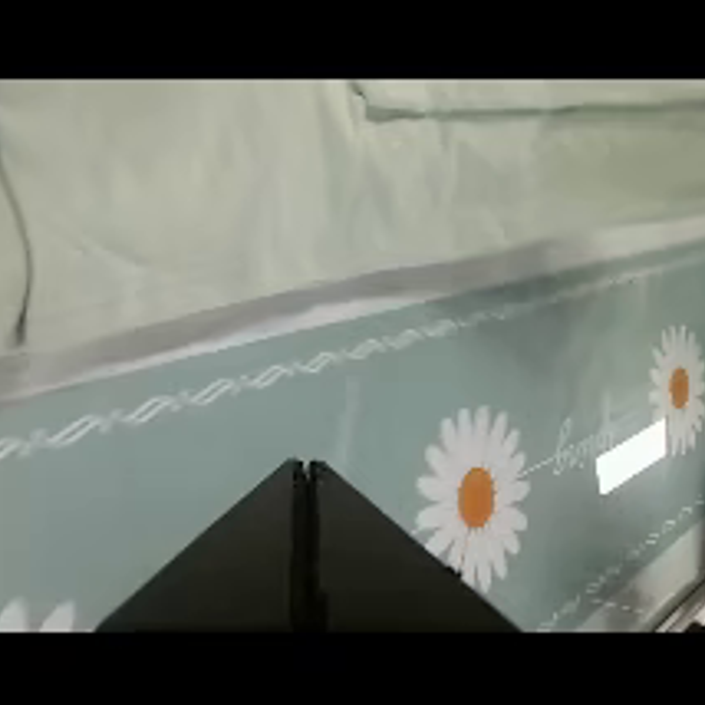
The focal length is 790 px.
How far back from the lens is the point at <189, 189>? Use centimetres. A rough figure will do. Around 37 cm.
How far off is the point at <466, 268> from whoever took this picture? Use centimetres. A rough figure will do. Around 51 cm.
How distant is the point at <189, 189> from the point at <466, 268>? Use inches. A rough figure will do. Around 8 in.
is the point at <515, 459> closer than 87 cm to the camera Yes.
